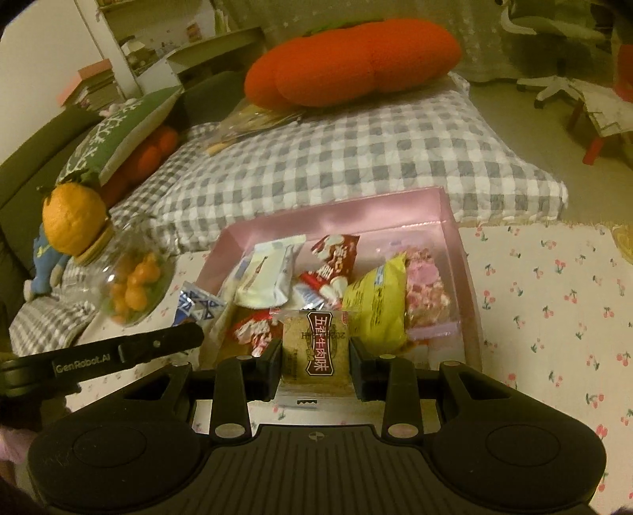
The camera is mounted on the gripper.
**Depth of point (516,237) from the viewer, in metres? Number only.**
0.243

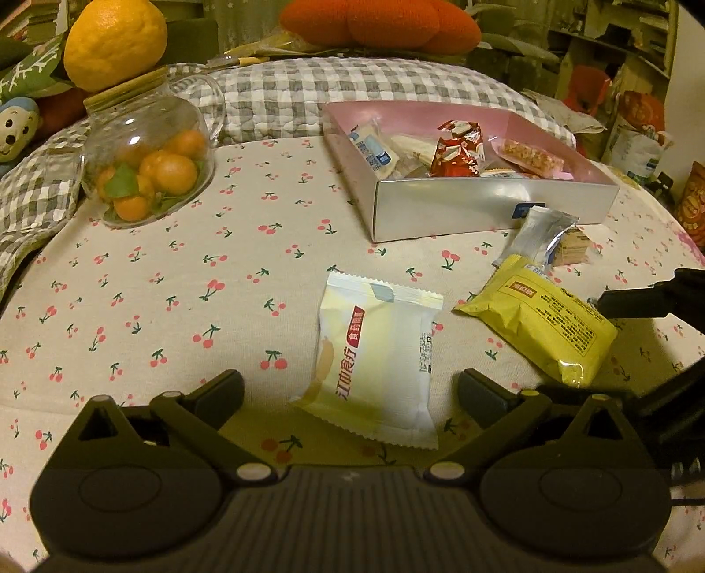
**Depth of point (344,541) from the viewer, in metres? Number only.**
0.040

